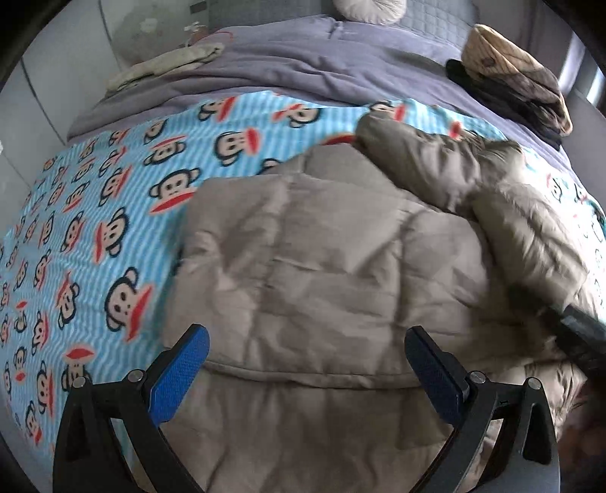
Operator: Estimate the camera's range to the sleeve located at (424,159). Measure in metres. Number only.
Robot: 0.195
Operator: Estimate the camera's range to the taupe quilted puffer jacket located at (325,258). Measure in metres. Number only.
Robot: 0.161
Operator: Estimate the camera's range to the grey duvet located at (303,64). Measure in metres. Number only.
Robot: 0.411
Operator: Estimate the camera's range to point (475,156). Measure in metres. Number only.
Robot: 0.196
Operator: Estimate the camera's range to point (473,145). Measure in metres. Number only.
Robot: 0.203
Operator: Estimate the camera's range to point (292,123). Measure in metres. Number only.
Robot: 0.308
